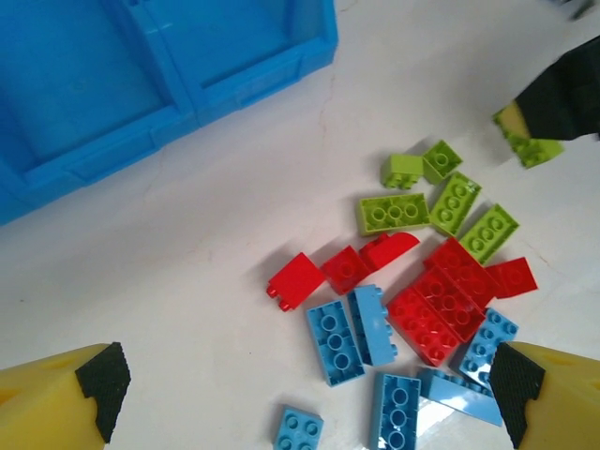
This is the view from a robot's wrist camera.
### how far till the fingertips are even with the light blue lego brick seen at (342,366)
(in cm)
about 15.2 cm

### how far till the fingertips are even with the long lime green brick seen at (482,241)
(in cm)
about 24.4 cm

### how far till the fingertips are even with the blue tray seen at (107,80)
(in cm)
about 32.1 cm

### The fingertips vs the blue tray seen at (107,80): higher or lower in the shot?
lower

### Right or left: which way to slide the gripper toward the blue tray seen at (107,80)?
left

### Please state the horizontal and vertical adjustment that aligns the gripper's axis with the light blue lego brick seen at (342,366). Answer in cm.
3.2 cm right and 16.2 cm down

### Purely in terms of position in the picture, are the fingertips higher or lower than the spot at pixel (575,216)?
lower

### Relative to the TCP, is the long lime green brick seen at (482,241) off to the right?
yep

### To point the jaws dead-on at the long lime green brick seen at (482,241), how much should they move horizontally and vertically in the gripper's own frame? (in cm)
17.2 cm right and 9.6 cm down

